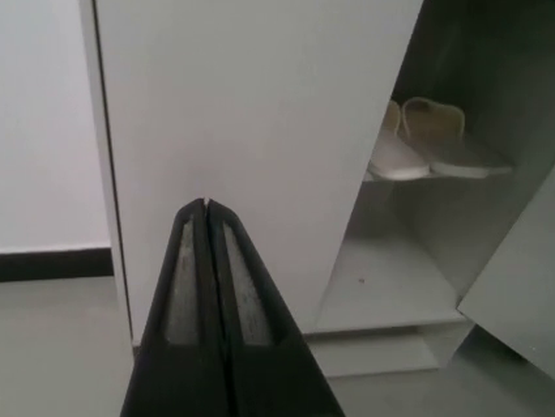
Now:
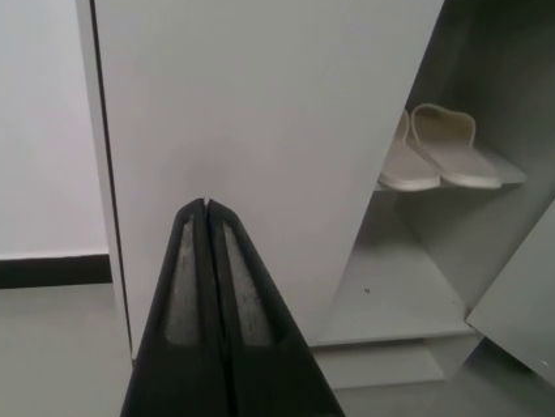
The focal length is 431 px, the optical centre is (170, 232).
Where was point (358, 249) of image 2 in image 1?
[351, 239]
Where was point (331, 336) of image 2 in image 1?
[326, 324]
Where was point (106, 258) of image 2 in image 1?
[108, 251]
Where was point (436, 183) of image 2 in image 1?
[425, 173]
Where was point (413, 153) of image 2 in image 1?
[403, 144]
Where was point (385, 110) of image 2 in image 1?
[373, 100]
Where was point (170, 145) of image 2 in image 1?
[168, 134]
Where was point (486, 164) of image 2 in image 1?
[474, 155]
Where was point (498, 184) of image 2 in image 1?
[485, 175]
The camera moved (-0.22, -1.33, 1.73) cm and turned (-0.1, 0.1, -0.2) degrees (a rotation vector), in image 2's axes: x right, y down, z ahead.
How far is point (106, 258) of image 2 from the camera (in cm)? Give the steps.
Match in image 1: (108, 251)
Lens distortion: small
Corrected for the turn = (108, 251) rotated by (0.1, -0.1, 0.2) degrees = (107, 250)
Parallax in y = 250 - 258 = -8 px, too small to triangulate
Estimated depth ≈ 77.8 cm
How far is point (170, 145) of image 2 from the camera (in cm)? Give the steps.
Match in image 1: (168, 134)
Lens distortion: small
Corrected for the turn = (168, 134) rotated by (0.1, -0.1, 0.2) degrees = (168, 133)
Parallax in y = 133 - 145 = -12 px
Pixels from centre = 133 - 232 = -99 px
Depth = (focal length * move down - pixels from centre * move ahead) / parallax = (431 * (-1.33) - (-99) * 1.73) / (-12) = (-573.23 - (-171.27)) / (-12) = -401.96 / (-12) = 33.5 cm
